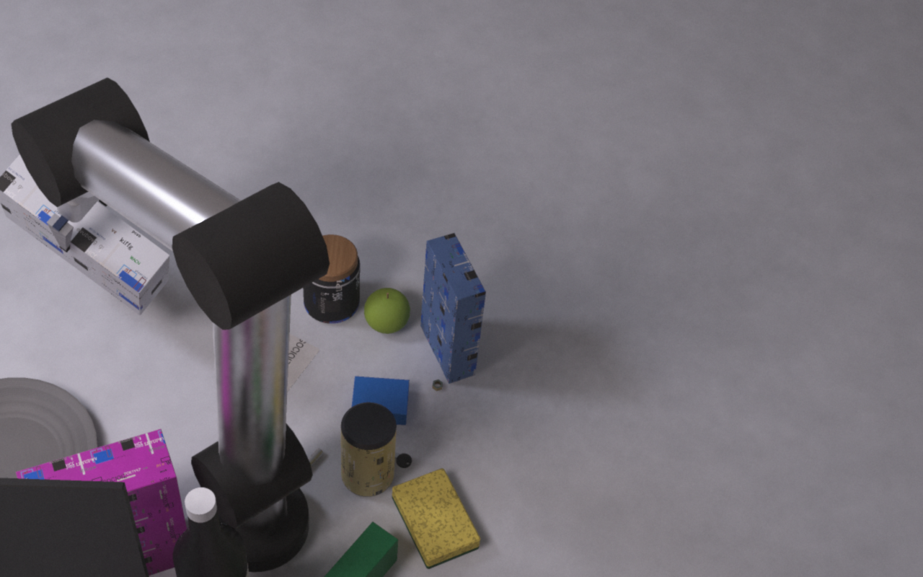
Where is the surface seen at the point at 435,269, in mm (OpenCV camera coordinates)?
(-33, -24, 1750)

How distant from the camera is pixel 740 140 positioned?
2.148 m

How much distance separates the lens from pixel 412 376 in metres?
1.847

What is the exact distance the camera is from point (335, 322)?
74.08 inches

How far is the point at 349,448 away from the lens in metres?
1.653

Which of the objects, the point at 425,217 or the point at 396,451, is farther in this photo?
the point at 425,217

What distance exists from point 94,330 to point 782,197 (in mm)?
1009

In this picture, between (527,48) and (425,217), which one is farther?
(527,48)

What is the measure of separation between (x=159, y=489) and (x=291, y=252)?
440mm

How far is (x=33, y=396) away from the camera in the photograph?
1.775 meters

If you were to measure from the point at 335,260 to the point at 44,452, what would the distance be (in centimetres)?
43.7

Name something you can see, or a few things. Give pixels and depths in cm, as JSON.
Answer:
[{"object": "key", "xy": [403, 460], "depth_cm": 176.7}, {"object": "jar", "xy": [337, 285], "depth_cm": 181.9}]

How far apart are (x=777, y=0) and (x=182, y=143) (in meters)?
1.023

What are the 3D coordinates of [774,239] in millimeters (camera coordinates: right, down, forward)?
(455, -72, 2032)

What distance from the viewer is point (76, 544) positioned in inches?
49.31

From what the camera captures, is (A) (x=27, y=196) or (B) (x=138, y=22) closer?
(A) (x=27, y=196)

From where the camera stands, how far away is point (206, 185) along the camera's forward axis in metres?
1.260

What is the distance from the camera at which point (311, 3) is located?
2.272 m
